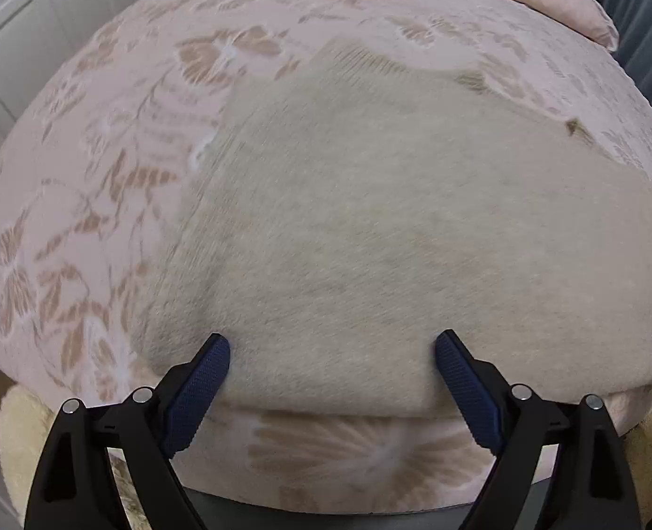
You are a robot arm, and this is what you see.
Length of the straight line joining the surface at (199, 457) and the surface at (216, 417)? Roughly is fine.
Somewhere around 3cm.
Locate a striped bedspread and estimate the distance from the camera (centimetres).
I don't see any striped bedspread in this image.
how far away is the cream knitted garment @ (378, 229) from the surface at (222, 479)
Roughly is fine.
Somewhere around 16cm.
